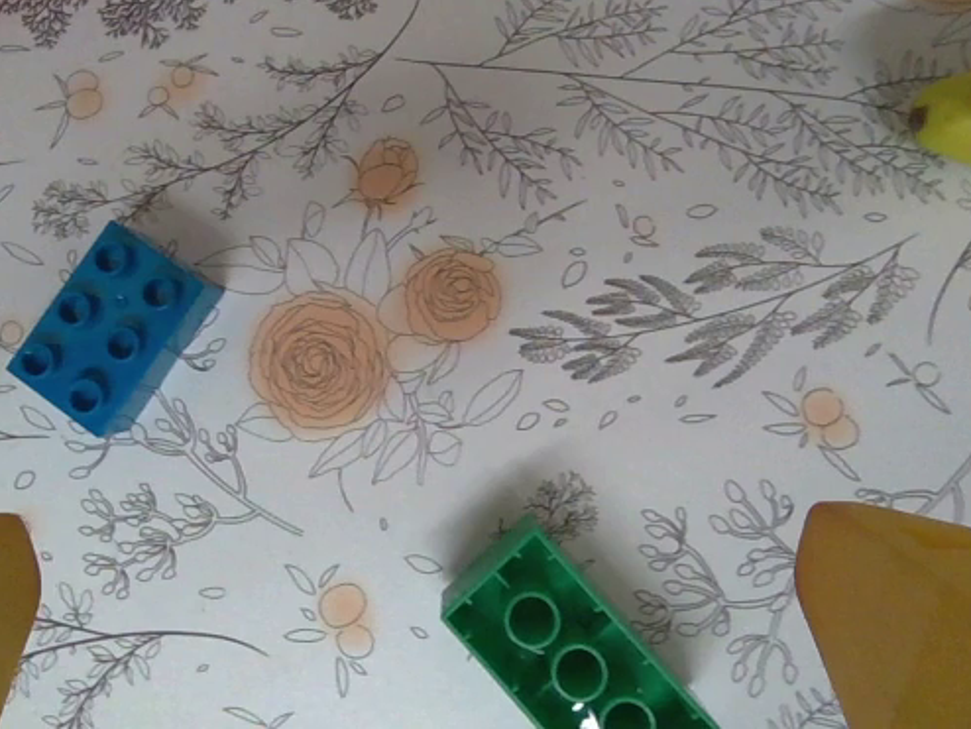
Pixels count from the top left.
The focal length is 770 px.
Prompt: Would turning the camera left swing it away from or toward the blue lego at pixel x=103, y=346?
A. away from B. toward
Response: B. toward

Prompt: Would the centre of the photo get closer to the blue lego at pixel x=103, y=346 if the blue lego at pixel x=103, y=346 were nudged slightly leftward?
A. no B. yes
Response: A. no

